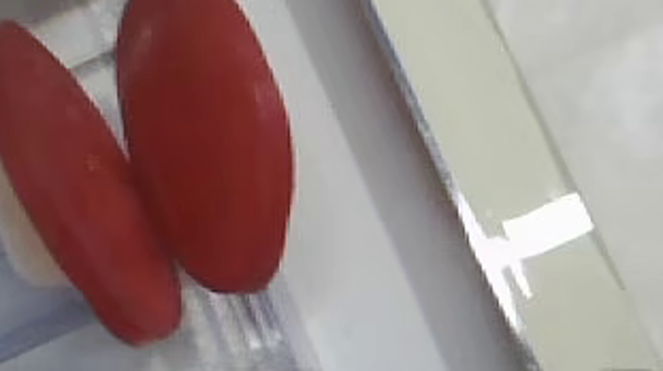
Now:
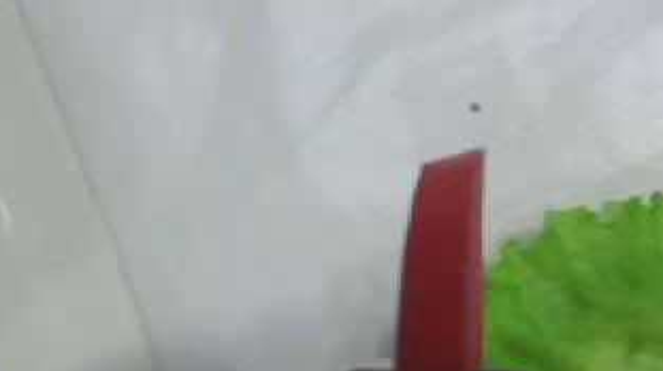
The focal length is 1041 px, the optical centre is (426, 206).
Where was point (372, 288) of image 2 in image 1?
out of view
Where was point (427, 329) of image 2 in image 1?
moved
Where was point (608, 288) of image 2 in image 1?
out of view
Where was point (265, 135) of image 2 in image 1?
out of view
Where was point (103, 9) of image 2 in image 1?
out of view
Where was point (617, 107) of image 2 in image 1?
out of view
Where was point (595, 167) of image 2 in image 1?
out of view
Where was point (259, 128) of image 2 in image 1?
out of view
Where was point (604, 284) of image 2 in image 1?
out of view
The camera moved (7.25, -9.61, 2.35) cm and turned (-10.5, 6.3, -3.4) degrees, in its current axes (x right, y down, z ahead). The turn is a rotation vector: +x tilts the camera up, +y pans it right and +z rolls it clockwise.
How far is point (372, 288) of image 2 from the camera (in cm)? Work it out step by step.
Same point in image 1: out of view, so can't triangulate
Depth ≈ 26.0 cm
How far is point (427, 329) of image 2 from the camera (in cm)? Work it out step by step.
Same point in image 1: it moved, so can't triangulate
Depth ≈ 10.4 cm
